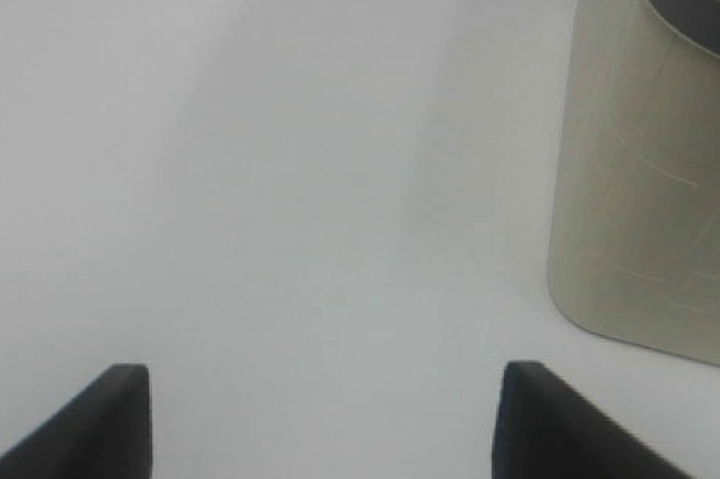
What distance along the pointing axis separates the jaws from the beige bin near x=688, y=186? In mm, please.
Approximately 187 mm.
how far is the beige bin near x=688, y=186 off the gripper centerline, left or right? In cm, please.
15.0 cm to the right or so.
